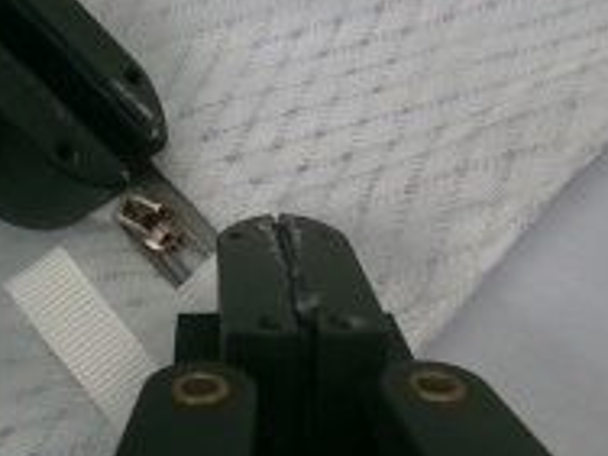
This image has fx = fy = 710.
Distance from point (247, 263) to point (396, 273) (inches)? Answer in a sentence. The segment joining point (396, 273) and point (247, 263) has a length of 1.5 inches.
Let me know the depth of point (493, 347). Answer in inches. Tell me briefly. From the lens, point (493, 347) is about 4.3 inches away.
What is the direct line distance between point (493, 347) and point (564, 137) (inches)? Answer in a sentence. Point (564, 137) lies at a distance from point (493, 347) of about 1.5 inches.
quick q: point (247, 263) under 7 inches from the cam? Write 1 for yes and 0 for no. 1
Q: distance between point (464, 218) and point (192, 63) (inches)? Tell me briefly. The distance of point (464, 218) from point (192, 63) is about 2.4 inches.
